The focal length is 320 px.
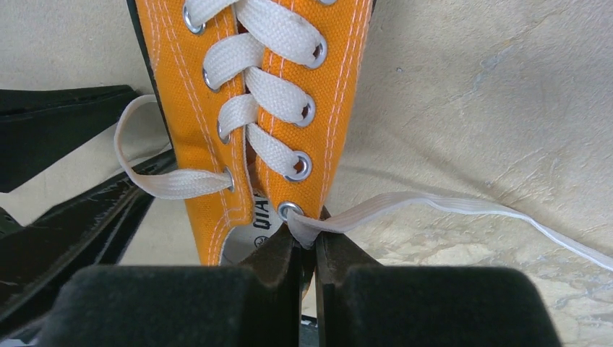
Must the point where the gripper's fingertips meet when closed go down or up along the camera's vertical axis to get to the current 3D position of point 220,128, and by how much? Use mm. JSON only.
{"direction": "up", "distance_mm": 31}

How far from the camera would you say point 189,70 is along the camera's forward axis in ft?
0.32

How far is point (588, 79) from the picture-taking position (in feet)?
0.41

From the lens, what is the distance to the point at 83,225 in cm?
10.9

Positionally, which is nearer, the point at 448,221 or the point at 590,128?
the point at 590,128

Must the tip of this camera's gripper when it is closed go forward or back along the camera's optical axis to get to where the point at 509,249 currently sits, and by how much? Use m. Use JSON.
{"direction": "forward", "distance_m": 0.040}

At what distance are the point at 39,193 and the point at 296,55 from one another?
252 millimetres

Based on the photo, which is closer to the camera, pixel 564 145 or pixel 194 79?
pixel 194 79

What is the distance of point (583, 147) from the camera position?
0.14 metres

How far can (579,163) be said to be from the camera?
149 mm

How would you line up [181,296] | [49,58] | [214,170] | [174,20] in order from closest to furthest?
[181,296], [174,20], [214,170], [49,58]

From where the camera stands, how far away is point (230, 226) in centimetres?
12.0

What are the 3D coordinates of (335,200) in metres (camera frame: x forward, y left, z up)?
(0.188, -0.014, -0.013)

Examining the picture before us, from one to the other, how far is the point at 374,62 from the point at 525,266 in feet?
0.53

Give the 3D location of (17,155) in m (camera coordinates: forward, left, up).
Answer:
(0.126, 0.119, 0.010)

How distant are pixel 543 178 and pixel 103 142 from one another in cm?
24.7

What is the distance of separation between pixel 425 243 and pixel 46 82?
0.24m

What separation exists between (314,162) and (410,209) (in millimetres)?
103

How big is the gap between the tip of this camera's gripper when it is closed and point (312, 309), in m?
0.15

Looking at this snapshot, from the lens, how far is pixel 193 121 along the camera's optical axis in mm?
107

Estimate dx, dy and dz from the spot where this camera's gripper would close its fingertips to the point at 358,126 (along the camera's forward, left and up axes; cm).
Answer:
(0.7, -2.4, 4.1)

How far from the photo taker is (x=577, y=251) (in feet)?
0.60

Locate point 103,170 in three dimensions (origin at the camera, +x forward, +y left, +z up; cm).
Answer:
(20.6, 13.8, 0.5)

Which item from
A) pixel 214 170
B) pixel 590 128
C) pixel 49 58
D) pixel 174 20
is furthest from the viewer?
pixel 49 58

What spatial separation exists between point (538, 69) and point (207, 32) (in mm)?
128

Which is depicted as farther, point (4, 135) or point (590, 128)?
point (590, 128)

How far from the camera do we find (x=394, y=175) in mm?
170
